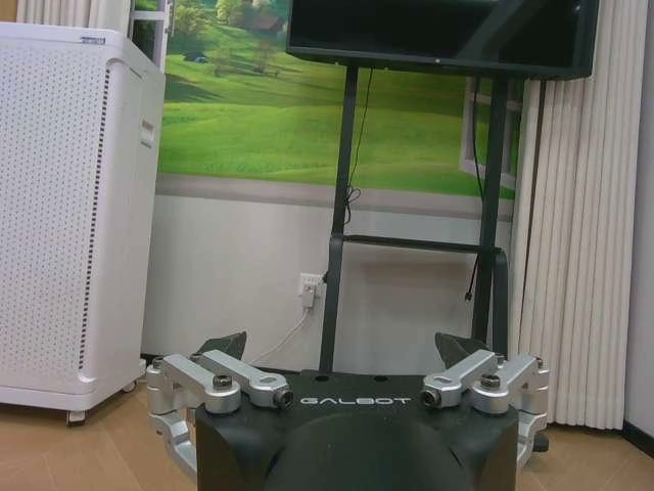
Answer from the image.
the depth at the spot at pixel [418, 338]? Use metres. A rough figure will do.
About 1.5 m.

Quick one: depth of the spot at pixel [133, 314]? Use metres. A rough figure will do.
About 1.3 m.

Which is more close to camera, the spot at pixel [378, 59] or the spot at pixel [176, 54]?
The spot at pixel [378, 59].

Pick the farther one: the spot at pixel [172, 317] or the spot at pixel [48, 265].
The spot at pixel [172, 317].

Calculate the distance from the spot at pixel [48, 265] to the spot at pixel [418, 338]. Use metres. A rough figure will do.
About 1.2 m.

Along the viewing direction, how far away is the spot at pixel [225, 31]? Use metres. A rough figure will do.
About 1.6 m.

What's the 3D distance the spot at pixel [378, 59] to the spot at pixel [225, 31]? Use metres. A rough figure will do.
About 0.7 m.

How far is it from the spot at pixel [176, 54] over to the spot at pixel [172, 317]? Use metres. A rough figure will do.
About 1.0 m.

